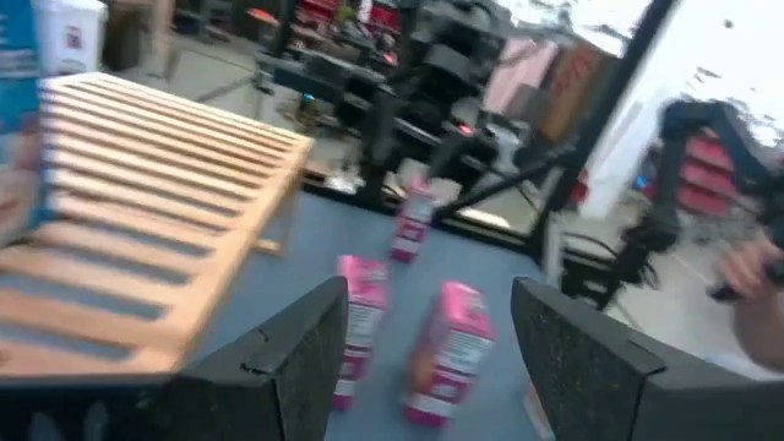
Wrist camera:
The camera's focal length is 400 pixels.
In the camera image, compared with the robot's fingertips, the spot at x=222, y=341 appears lower.
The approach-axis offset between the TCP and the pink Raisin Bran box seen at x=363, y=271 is 219 millimeters.
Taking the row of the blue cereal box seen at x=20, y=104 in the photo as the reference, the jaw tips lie below it.
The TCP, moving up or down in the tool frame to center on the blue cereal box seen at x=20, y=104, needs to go 46 millimeters up.
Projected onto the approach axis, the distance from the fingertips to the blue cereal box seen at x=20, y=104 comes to 86 millimeters.
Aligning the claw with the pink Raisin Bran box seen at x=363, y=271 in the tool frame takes 39 millimeters left and 103 millimeters down.
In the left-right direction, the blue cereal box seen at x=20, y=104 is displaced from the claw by 178 millimeters left.
